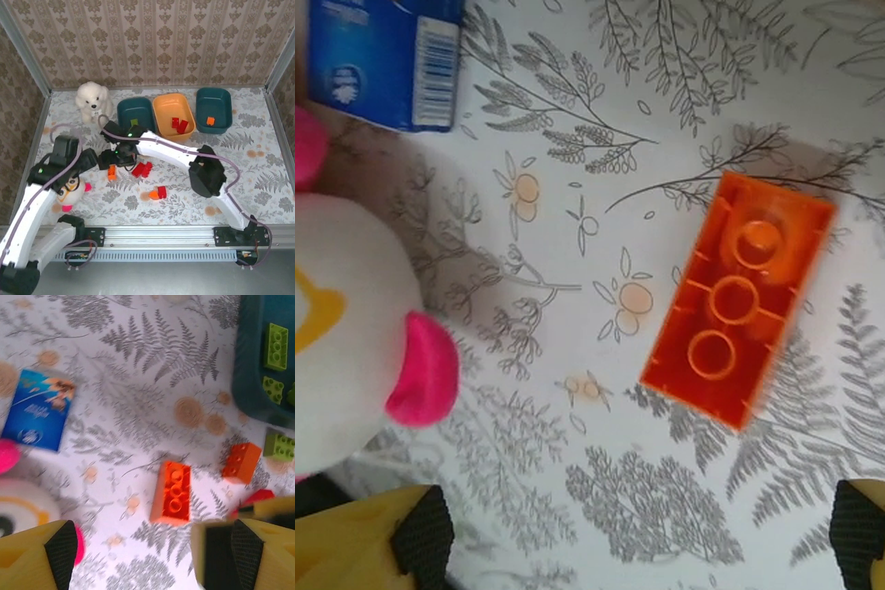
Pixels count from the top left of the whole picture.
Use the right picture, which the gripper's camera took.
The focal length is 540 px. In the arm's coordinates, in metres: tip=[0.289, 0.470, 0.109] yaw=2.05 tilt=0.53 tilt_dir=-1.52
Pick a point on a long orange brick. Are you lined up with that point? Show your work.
Long orange brick: at (739, 298)
Going straight down, the gripper lands at: (739, 395)
Gap right in the picture ≈ -0.005 m
Gap up in the picture ≈ 0.024 m
Picture right, in the arm's axes = (cos(yaw), sin(yaw)) = (cos(2.05), sin(2.05)) = (-0.461, 0.887)
Picture up, in the arm's axes = (-sin(yaw), cos(yaw)) = (-0.887, -0.461)
Move = gap right · picture right + gap up · picture up = -0.005 · (-0.461, 0.887) + 0.024 · (-0.887, -0.461) = (-0.019, -0.015) m
New position = tip + move = (0.289, 0.470) + (-0.019, -0.015) = (0.270, 0.455) m
Length of the move = √((-0.019)² + (-0.015)²) = 0.024 m
Lined up (within 0.02 m)? 0.024 ≥ 0.02, so no
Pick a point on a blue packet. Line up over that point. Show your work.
Blue packet: at (384, 43)
Going straight down, the gripper lands at: (739, 395)
Gap right in the picture ≈ -0.125 m
Gap up in the picture ≈ 0.102 m
Picture right, in the arm's axes = (cos(yaw), sin(yaw)) = (cos(2.05), sin(2.05)) = (-0.461, 0.887)
Picture up, in the arm's axes = (-sin(yaw), cos(yaw)) = (-0.887, -0.461)
Move = gap right · picture right + gap up · picture up = -0.125 · (-0.461, 0.887) + 0.102 · (-0.887, -0.461) = (-0.033, -0.158) m
New position = tip + move = (0.289, 0.470) + (-0.033, -0.158) = (0.256, 0.312) m
Length of the move = √((-0.033)² + (-0.158)²) = 0.161 m
Lined up to begin with (within 0.02 m)? 0.161 ≥ 0.02, so no
